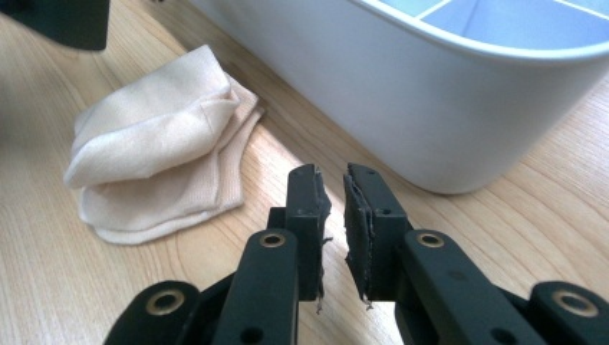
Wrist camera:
Find the distance between the cloth at (157, 135) and the camera.
Options: 24.3 cm | 6.9 cm | 3.7 cm | 12.9 cm
12.9 cm
Distance from camera to the point at (119, 239): does it exceed 7 cm?
Options: Yes | No
Yes
is the camera less than 30 cm away from the point at (117, 186)
Options: No | Yes
Yes
Depth of the point at (157, 94) from the viewer?
Options: 7.8 cm | 15.8 cm
15.8 cm
How far does the point at (427, 140) lie from the point of view of this shot?
Options: 45.0 cm | 22.2 cm | 11.0 cm
11.0 cm
What's the camera's distance to the point at (392, 322)?
Options: 23.4 cm | 11.5 cm | 97.4 cm | 47.8 cm
11.5 cm
